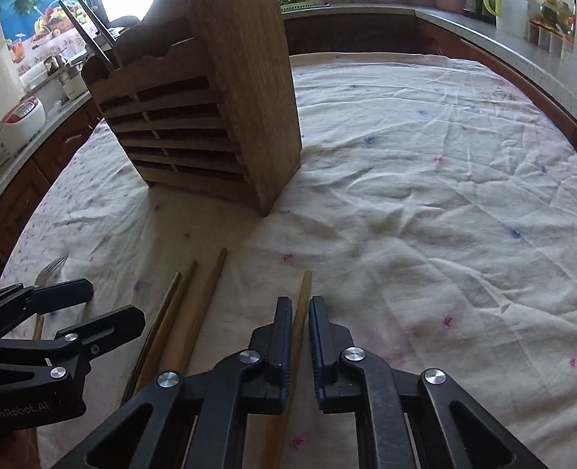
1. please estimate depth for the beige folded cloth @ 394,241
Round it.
The camera can't see the beige folded cloth from here.
2. What's the depth of pixel 120,396 in this frame? Round it.
11 centimeters
3. I want to know how far the white floral cloth @ 442,208 is from the camera. Round it.
15 centimeters
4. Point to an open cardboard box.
This photo doesn't show any open cardboard box.
